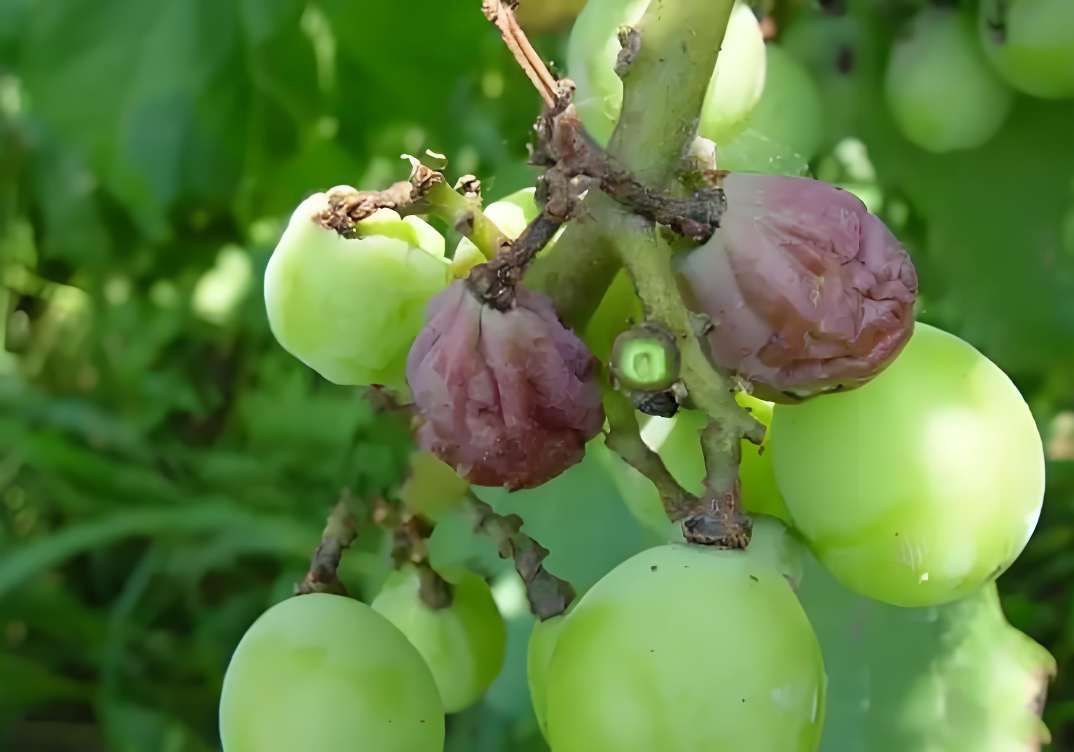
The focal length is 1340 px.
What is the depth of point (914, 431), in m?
0.088
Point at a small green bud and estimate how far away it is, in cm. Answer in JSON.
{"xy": [645, 359], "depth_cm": 8.4}
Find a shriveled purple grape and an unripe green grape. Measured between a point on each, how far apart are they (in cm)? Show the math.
Shriveled purple grape: pixel (800, 287), depth ≈ 8.3 cm
Unripe green grape: pixel (914, 475), depth ≈ 8.8 cm
Difference in the image plane ≈ 1.5 cm
Depth difference = 8.8 - 8.3 = 0.5 cm
Straight-line distance = sqrt(difference in the image plane^2 + depth difference^2) = sqrt(1.5^2 + 0.5^2) = 1.6 cm
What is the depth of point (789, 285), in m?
0.083
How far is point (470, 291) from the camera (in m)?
0.087
